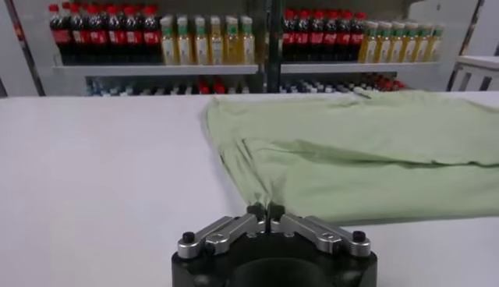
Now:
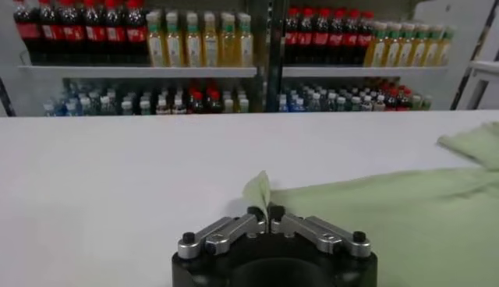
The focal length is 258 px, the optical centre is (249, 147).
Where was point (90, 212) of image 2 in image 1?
[129, 148]
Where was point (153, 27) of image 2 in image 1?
[166, 30]
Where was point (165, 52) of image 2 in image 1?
[176, 52]
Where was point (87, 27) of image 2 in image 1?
[110, 32]
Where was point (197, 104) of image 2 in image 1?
hidden
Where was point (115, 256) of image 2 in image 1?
[147, 167]
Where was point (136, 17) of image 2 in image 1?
[151, 22]
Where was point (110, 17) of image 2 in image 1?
[129, 23]
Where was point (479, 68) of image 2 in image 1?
[465, 62]
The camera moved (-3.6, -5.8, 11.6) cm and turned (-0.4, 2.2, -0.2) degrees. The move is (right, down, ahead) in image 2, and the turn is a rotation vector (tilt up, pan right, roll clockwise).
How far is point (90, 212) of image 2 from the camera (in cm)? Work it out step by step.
Match in image 1: (129, 148)
Lens distortion: small
Without the rotation = (129, 148) rotated by (0.4, -2.2, 0.2) degrees = (117, 146)
Shift in y = 146 - 212 = -66 px
Pixels from centre = 146 - 147 = -1 px
Depth = (focal length * move down - pixels from centre * move ahead) / shift = (258 * (-5.8) - (-1) * 11.6) / (-66) = (-1496.4 - (-11.6)) / (-66) = -1484.8 / (-66) = 22.5 cm
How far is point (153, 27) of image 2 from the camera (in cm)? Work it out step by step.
Match in image 1: (166, 30)
Lens distortion: small
Without the rotation = (166, 30) rotated by (0.4, -2.2, 0.2) degrees = (155, 26)
Shift in x = 155 - 153 = 2 px, too small to triangulate
Estimated depth ≈ 96.9 cm
